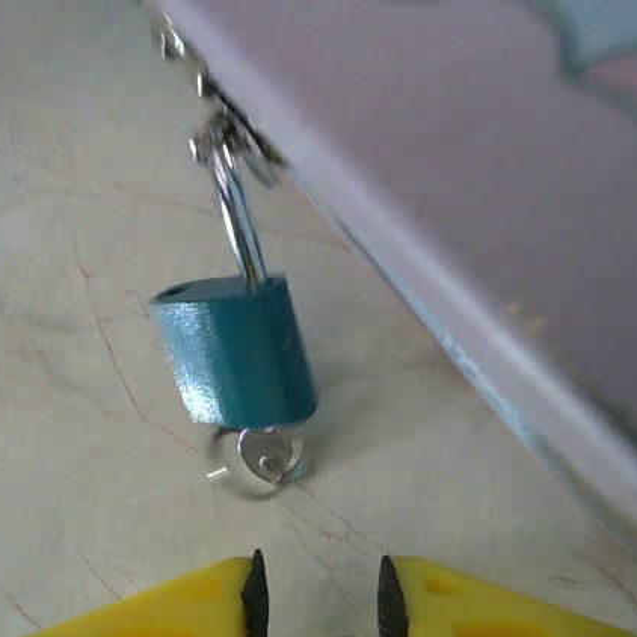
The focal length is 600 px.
To aim the arm at the open-shackled padlock at [230, 328], jog it 14 mm to the left and 36 mm up.
In the gripper's forward direction, the gap from the tips to the open-shackled padlock at [230, 328] measures 18 mm.
